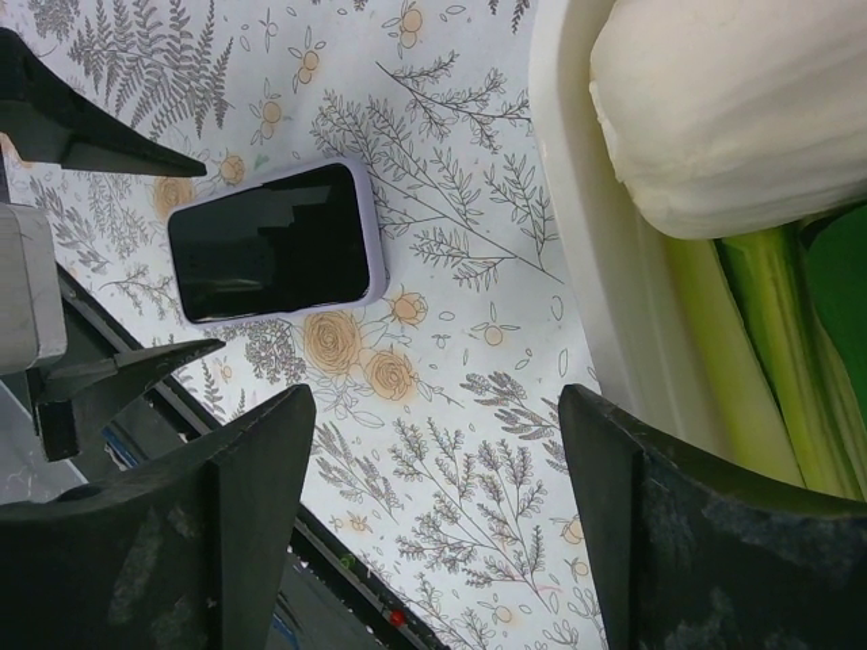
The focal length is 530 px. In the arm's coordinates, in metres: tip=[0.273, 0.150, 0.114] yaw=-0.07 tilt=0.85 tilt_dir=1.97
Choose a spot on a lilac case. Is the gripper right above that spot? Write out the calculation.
Lilac case: pixel (359, 175)
Going straight down, the gripper lands at: (541, 345)
Gap right in the image ≈ -0.090 m
Gap up in the image ≈ 0.081 m
Image right, in the arm's axes = (cos(yaw), sin(yaw)) = (cos(-0.07), sin(-0.07)) = (0.998, -0.070)
Image up, in the arm's axes = (-sin(yaw), cos(yaw)) = (0.070, 0.998)
Move = gap right · image right + gap up · image up = -0.090 · (0.998, -0.070) + 0.081 · (0.070, 0.998) = (-0.084, 0.087) m
Goal = tip + move = (0.273, 0.150) + (-0.084, 0.087) = (0.189, 0.237) m
Distance to move = √((-0.084)² + 0.087²) = 0.121 m
Lined up (within 0.02 m)? 0.121 ≥ 0.02, so no
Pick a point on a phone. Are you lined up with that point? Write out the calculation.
Phone: pixel (285, 244)
Going straight down, the gripper lands at: (541, 345)
Gap right in the image ≈ -0.138 m
Gap up in the image ≈ 0.047 m
Image right, in the arm's axes = (cos(yaw), sin(yaw)) = (cos(-0.07), sin(-0.07)) = (0.998, -0.070)
Image up, in the arm's axes = (-sin(yaw), cos(yaw)) = (0.070, 0.998)
Move = gap right · image right + gap up · image up = -0.138 · (0.998, -0.070) + 0.047 · (0.070, 0.998) = (-0.134, 0.057) m
Goal = tip + move = (0.273, 0.150) + (-0.134, 0.057) = (0.139, 0.207) m
Distance to move = √((-0.134)² + 0.057²) = 0.146 m
Lined up (within 0.02 m)? 0.146 ≥ 0.02, so no
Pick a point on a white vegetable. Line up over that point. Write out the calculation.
White vegetable: pixel (729, 102)
Going straight down, the gripper lands at: (541, 345)
Gap right in the image ≈ 0.070 m
Gap up in the image ≈ 0.071 m
Image right, in the arm's axes = (cos(yaw), sin(yaw)) = (cos(-0.07), sin(-0.07)) = (0.998, -0.070)
Image up, in the arm's axes = (-sin(yaw), cos(yaw)) = (0.070, 0.998)
Move = gap right · image right + gap up · image up = 0.070 · (0.998, -0.070) + 0.071 · (0.070, 0.998) = (0.075, 0.066) m
Goal = tip + move = (0.273, 0.150) + (0.075, 0.066) = (0.348, 0.216) m
Distance to move = √(0.075² + 0.066²) = 0.100 m
Lined up before moving (within 0.02 m)? 0.100 ≥ 0.02, so no
